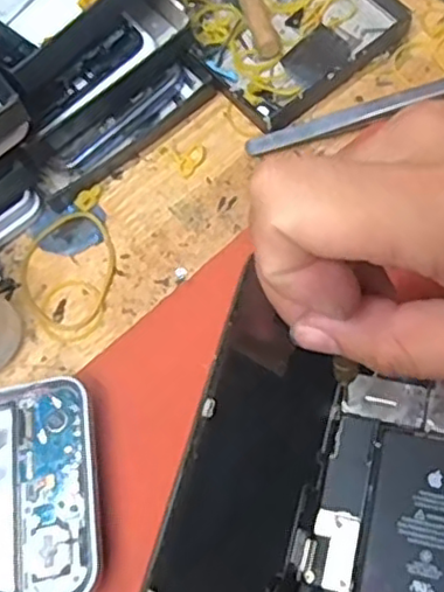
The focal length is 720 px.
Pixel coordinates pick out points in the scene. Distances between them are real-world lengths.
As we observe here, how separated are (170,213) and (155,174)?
0.073 feet

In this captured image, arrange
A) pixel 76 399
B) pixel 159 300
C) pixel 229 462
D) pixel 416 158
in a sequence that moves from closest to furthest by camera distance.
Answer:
pixel 416 158 < pixel 229 462 < pixel 76 399 < pixel 159 300

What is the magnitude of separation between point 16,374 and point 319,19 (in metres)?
0.225

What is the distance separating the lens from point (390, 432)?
0.902 feet

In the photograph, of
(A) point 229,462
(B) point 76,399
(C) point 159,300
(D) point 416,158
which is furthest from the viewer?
(C) point 159,300

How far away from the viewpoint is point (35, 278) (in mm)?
333

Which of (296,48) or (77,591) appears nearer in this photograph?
(77,591)

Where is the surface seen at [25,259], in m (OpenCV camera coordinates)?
(-0.087, -0.017, 0.336)

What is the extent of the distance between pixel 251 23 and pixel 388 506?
0.770 feet

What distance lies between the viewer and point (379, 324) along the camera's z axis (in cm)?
20.3

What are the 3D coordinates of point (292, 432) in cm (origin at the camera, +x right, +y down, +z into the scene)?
(2.6, 4.8, 26.3)

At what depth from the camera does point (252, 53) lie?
35.7cm

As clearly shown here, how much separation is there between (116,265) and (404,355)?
0.165 m

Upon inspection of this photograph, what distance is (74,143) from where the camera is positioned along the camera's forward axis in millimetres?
342

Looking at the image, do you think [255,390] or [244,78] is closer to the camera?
[255,390]

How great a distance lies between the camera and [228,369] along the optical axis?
0.237 meters

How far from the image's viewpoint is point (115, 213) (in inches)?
13.38

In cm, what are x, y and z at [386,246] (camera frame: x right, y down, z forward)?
(3.9, -1.2, 16.8)

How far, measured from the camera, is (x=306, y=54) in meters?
0.347

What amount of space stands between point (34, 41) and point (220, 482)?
20.7 centimetres

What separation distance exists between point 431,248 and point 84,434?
0.164 m

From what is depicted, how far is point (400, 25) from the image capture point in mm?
352

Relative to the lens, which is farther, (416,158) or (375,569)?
(375,569)
